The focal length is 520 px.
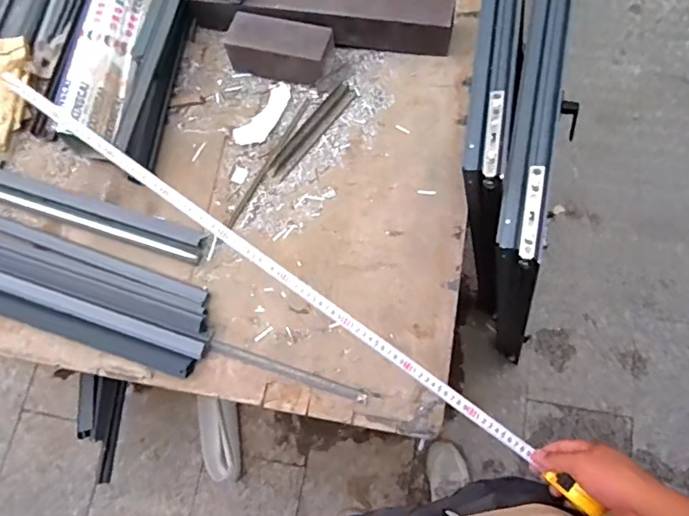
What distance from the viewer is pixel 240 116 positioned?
1014mm

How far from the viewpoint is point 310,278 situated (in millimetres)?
896

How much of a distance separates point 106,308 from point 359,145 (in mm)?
532

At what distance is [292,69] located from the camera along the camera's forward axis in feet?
3.33

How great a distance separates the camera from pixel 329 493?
1419 mm

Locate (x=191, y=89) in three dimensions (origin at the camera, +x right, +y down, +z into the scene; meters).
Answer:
(-0.305, -0.336, 1.038)

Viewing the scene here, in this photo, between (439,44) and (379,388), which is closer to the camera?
(379,388)

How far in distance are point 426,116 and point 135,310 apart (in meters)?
0.62

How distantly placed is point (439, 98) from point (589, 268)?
89.1 centimetres

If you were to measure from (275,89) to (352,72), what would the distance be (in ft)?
0.52

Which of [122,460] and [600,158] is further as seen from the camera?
[600,158]

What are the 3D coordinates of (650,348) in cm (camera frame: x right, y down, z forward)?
(88.5, 26.3, 148.2)

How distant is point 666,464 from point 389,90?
49.29 inches

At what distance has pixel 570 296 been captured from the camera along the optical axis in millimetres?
1529

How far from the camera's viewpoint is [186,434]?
4.770 ft

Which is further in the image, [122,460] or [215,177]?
[122,460]

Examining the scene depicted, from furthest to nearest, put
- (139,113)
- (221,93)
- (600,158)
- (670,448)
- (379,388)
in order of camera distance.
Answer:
(600,158), (670,448), (221,93), (139,113), (379,388)

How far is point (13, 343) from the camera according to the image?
0.88 m

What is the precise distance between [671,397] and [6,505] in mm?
1893

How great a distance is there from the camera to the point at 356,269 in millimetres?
888

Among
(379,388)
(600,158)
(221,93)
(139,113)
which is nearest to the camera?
(379,388)

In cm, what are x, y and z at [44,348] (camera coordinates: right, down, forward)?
(-50.8, 15.4, 87.7)

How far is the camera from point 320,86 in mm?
1019
